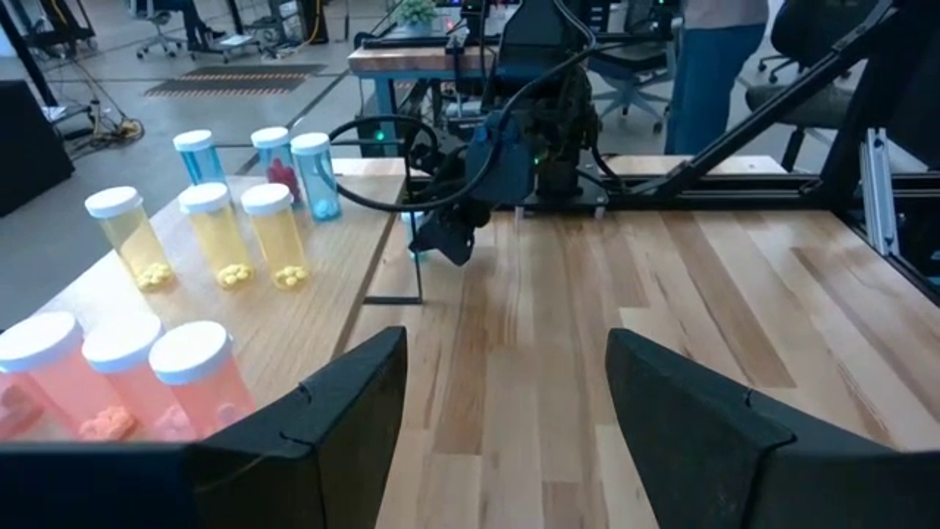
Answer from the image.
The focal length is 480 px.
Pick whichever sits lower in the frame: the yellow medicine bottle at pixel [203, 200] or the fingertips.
the fingertips

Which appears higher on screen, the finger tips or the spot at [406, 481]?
the finger tips

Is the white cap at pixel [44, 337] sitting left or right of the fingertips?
left

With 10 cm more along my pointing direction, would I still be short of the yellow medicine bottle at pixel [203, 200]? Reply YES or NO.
YES

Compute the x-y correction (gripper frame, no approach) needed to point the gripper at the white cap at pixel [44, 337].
17.4 cm left; 3.1 cm down

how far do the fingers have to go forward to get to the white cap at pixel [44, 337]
approximately 6.3 cm

